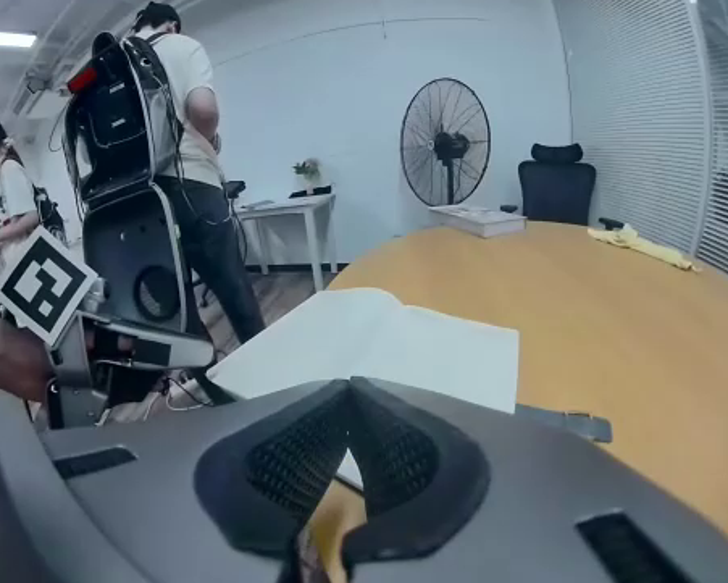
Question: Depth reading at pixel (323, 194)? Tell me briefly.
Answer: From the lens, pixel (323, 194) is about 188 centimetres away.

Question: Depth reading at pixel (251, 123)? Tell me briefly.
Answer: From the lens, pixel (251, 123) is about 171 centimetres away.

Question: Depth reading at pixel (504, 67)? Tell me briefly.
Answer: From the lens, pixel (504, 67) is about 125 centimetres away.

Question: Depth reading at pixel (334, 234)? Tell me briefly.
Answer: From the lens, pixel (334, 234) is about 216 centimetres away.

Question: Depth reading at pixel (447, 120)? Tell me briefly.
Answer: From the lens, pixel (447, 120) is about 125 centimetres away.

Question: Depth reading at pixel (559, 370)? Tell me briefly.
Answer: From the lens, pixel (559, 370) is about 21 centimetres away.

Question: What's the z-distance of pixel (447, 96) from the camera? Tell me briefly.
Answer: In this image, the depth of pixel (447, 96) is roughly 117 centimetres.

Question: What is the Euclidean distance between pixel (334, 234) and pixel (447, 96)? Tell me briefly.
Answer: The distance of pixel (334, 234) from pixel (447, 96) is about 143 centimetres.

